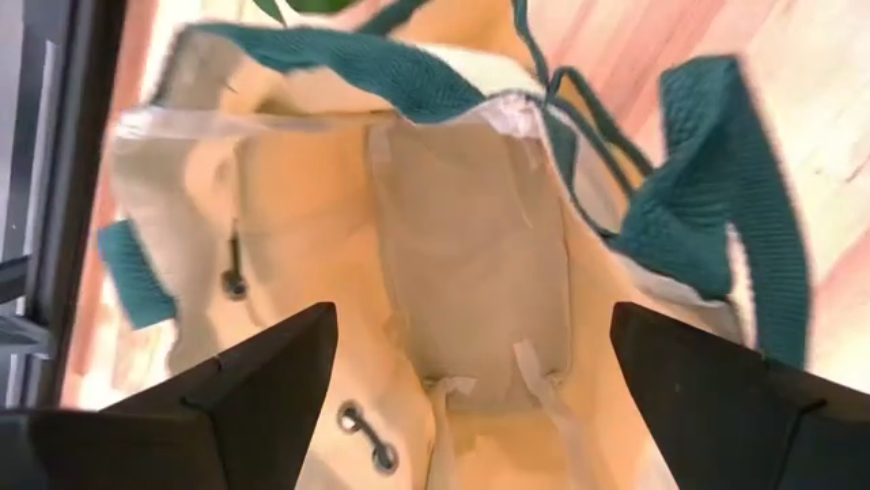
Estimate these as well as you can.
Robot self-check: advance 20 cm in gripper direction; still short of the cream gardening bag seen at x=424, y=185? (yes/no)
No

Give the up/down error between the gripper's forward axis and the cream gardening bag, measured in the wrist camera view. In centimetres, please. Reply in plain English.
Nudge it 0.6 cm up.

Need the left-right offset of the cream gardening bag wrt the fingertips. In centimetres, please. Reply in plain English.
For the cream gardening bag: 1.8 cm to the left.

